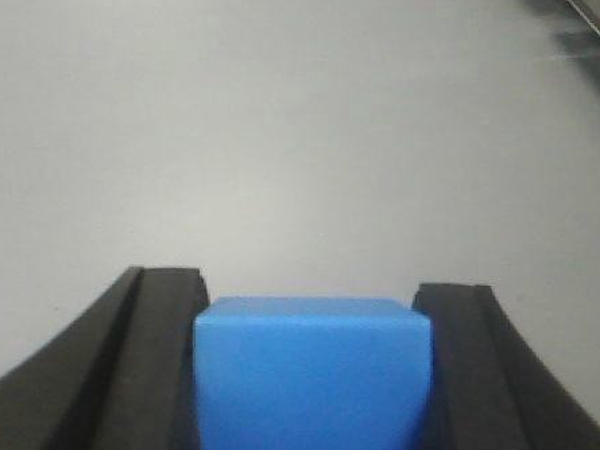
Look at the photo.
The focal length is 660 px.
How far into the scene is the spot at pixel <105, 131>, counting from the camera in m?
~1.41 m
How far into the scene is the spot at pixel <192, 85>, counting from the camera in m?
~1.45 m
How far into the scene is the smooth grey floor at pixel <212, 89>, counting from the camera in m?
~1.44 m
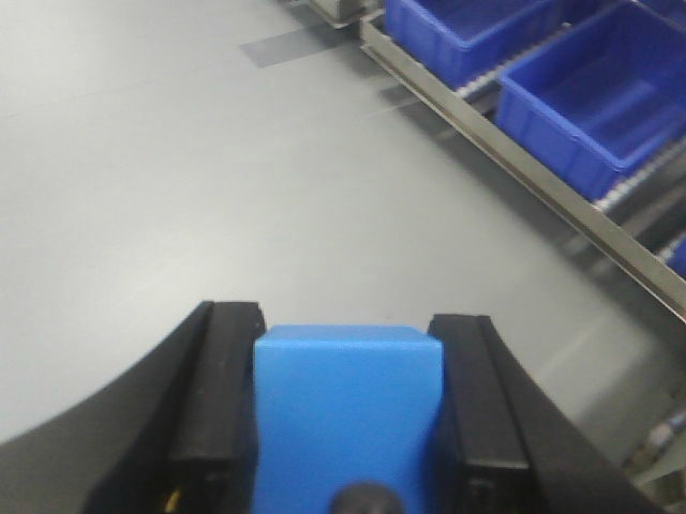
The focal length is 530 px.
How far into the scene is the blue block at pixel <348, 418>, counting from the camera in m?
~0.10 m
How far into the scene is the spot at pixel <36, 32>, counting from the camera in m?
~1.86 m
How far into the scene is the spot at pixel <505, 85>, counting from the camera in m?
~1.20 m
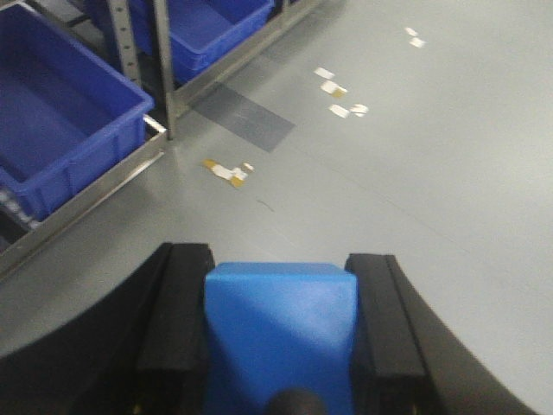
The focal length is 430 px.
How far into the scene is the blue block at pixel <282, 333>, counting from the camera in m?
~0.10 m
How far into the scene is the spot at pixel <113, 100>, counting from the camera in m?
~1.09 m
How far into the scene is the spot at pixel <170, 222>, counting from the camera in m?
~1.24 m
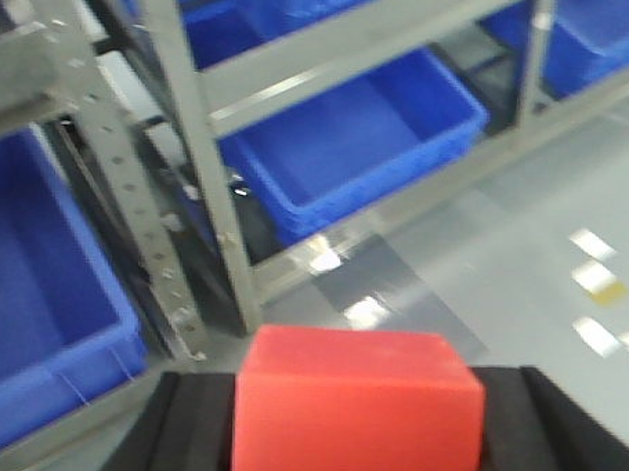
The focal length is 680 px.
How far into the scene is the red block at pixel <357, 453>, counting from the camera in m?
~0.10 m
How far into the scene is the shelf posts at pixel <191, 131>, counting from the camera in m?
~0.87 m
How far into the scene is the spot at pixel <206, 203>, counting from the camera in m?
~0.92 m
